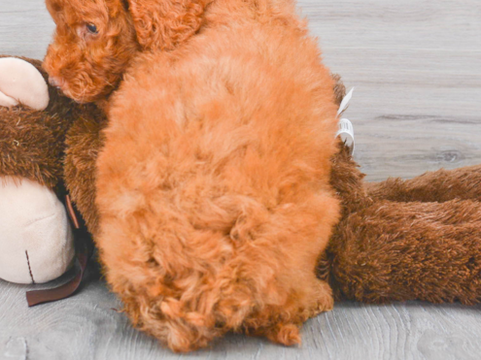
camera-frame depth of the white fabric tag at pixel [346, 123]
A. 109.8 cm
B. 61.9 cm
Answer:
B.
